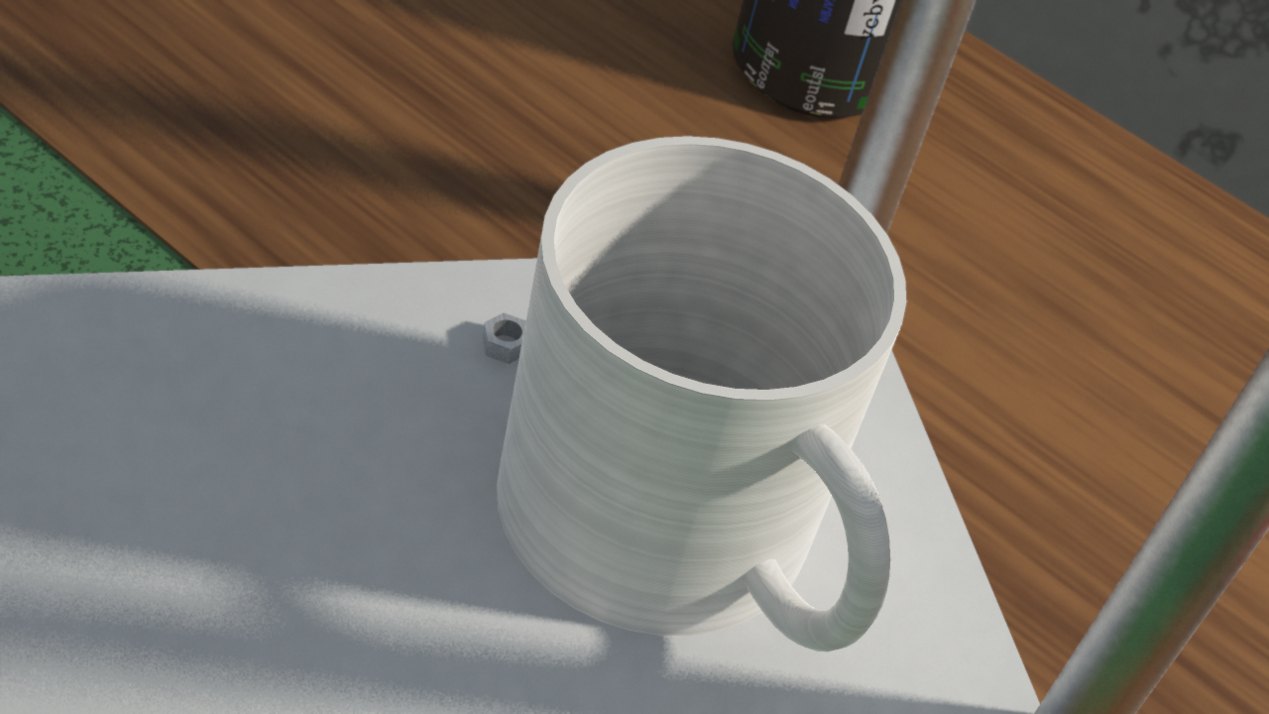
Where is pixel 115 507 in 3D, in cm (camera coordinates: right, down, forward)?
(-13.6, 3.9, 45.7)

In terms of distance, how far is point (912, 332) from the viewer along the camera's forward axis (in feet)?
1.877

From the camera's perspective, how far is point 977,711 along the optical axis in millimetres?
459

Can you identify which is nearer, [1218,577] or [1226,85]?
[1218,577]

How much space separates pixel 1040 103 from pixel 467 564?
32.7 cm

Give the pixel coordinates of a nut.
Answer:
[503,328]

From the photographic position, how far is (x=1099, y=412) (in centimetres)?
56.2

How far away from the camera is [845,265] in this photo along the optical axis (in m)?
0.451

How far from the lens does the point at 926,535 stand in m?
0.497

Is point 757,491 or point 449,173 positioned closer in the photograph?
point 757,491

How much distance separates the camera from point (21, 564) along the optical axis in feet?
1.444

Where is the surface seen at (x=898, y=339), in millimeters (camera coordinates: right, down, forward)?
(86, -6, 569)

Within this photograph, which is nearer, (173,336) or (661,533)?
(661,533)

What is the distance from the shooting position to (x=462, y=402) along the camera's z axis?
501 mm

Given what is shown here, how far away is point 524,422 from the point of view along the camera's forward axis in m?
0.440

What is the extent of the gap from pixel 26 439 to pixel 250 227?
115mm

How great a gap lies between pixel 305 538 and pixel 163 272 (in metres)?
0.106
